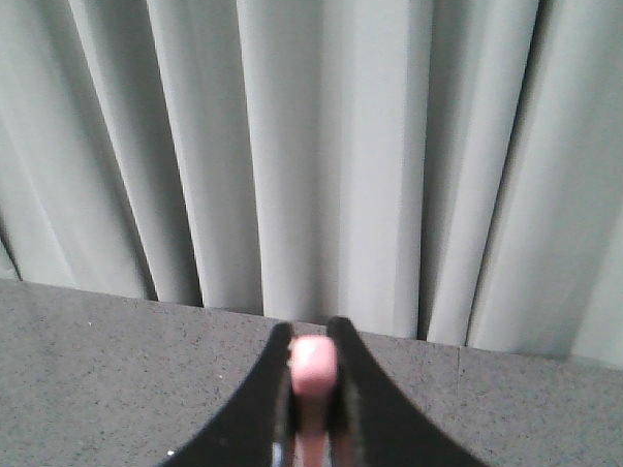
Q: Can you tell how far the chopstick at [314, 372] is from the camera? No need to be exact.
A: around 9 cm
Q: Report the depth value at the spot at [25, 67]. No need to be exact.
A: around 53 cm
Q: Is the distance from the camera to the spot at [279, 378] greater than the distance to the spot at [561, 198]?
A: no
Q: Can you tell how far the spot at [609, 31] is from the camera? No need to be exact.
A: around 40 cm
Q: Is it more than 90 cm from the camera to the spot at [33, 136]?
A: no
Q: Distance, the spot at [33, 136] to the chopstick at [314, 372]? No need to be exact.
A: around 59 cm
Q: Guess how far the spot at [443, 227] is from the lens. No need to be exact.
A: around 54 cm
